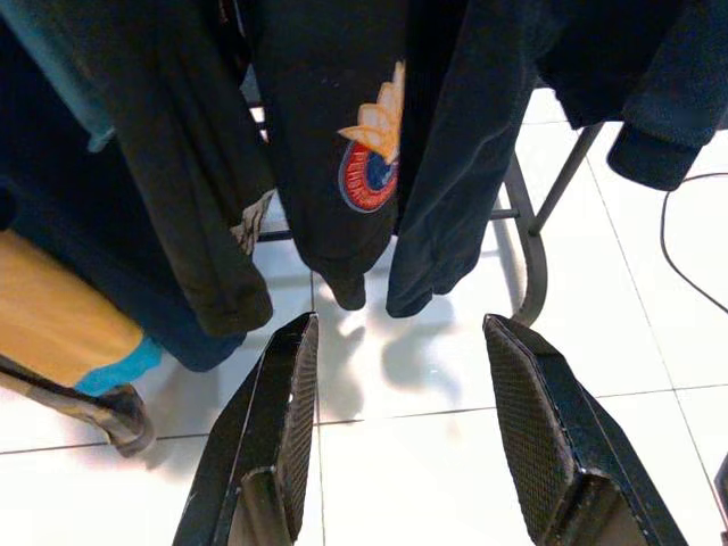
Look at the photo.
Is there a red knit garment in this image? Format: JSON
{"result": false}
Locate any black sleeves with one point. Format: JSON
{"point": [364, 149]}
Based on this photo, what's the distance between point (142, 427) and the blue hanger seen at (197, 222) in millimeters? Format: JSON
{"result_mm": null}
